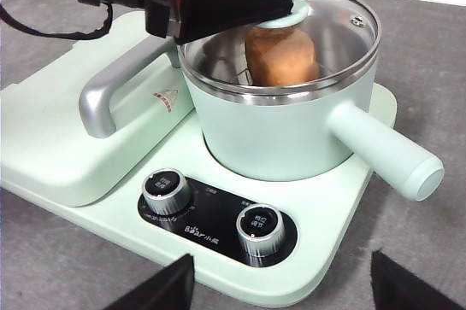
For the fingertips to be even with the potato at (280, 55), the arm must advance 21 centimeters.
